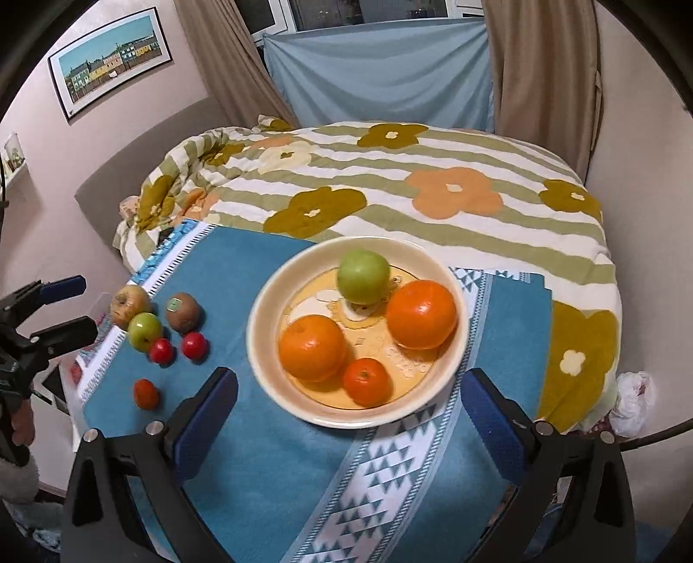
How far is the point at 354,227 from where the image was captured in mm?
631

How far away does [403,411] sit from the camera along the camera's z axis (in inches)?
6.75

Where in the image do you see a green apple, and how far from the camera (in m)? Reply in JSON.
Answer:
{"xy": [363, 277], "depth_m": 0.233}

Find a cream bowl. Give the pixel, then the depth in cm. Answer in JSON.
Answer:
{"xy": [269, 303], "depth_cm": 26.2}

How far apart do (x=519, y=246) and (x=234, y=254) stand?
22.68 inches

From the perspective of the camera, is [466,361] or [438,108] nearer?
[466,361]

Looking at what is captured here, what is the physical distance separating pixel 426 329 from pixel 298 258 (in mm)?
159

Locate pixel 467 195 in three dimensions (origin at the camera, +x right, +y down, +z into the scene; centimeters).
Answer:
(32.8, -27.3, 63.9)

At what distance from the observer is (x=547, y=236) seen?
0.492m

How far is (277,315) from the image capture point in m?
0.268

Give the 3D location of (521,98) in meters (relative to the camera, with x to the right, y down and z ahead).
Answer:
(0.753, -0.856, 0.721)

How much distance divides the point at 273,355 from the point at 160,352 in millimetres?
160

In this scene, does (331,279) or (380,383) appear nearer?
(380,383)

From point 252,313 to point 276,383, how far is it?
3.03 inches

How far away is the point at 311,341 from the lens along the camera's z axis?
200 millimetres

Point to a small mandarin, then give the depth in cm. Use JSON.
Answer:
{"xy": [367, 382], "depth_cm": 19.0}

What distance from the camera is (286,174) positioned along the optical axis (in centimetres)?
90.6

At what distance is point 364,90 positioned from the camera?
3.769 ft

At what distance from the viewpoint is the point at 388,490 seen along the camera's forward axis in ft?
0.540

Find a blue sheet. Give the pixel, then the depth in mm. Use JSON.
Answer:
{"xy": [381, 74], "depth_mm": 1036}

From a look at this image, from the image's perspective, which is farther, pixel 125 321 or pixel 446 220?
pixel 446 220

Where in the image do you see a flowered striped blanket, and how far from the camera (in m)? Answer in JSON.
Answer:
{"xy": [433, 208], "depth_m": 0.634}
